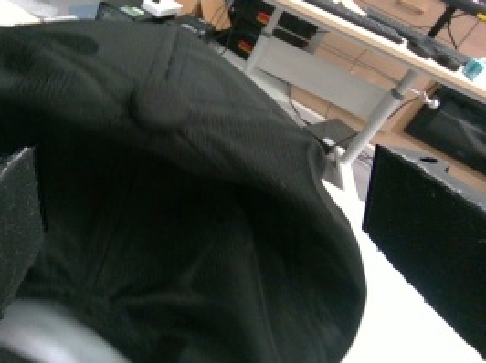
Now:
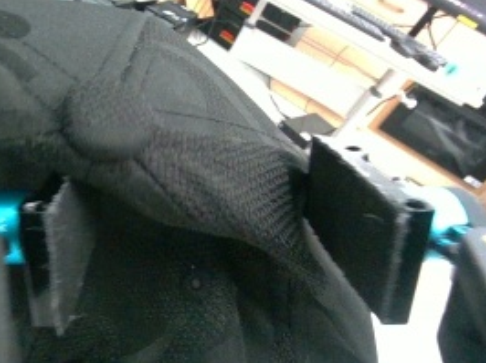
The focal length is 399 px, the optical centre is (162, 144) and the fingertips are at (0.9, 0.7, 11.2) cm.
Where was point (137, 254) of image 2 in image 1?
[175, 205]
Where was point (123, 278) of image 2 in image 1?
[166, 223]
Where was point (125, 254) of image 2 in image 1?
[165, 206]
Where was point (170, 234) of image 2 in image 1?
[199, 189]
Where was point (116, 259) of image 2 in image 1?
[160, 210]
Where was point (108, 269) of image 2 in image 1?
[154, 217]
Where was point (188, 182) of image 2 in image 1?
[213, 145]
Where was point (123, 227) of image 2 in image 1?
[168, 184]
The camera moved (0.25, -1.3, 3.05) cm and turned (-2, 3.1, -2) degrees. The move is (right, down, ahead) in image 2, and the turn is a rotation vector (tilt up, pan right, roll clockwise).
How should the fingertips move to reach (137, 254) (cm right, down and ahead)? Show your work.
Same point in image 1: (175, 205)
Lens distortion: small
Corrected for the turn = (175, 205) rotated by (2, -3.1, 2) degrees = (152, 191)
Disparity in y = 191 − 254 = -63 px
Pixels from centre = 191 − 144 = 47 px
Depth = (focal length × move down − pixels from centre × move ahead) / disparity = (399 × (-1.3) − 47 × 3.05) / (-63) = (-518.7 − 143.35) / (-63) = -662.05 / (-63) = 10.5 cm
Right of the camera = (x − centre x) × depth / focal length = (137 − 162) × 10.5 / 399 = -0.7 cm
Down from the camera = (y − centre y) × depth / focal length = (254 − 144) × 10.5 / 399 = 2.9 cm
From the fingertips = (right, down, depth) − fingertips = (-0.7, 2.9, 10.5) − (0.9, 0.7, 11.2) = (-1.6, 2.2, -0.7) cm
If I closed now, would that point be between the fingertips? no
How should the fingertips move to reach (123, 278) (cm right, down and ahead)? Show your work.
Same point in image 1: (166, 223)
Lens distortion: small
Corrected for the turn = (166, 223) rotated by (2, -3.1, 2) degrees = (142, 208)
Disparity in y = 208 − 278 = -70 px
Pixels from centre = 208 − 144 = 64 px
Depth = (focal length × move down − pixels from centre × move ahead) / disparity = (399 × (-1.3) − 64 × 3.05) / (-70) = (-518.7 − 195.2) / (-70) = -713.9 / (-70) = 10.2 cm
Right of the camera = (x − centre x) × depth / focal length = (123 − 162) × 10.2 / 399 = -1.0 cm
Down from the camera = (y − centre y) × depth / focal length = (278 − 144) × 10.2 / 399 = 3.4 cm
From the fingertips = (right, down, depth) − fingertips = (-1.0, 3.4, 10.2) − (0.9, 0.7, 11.2) = (-1.9, 2.7, -1.0) cm
If I closed now, would that point be between the fingertips? no
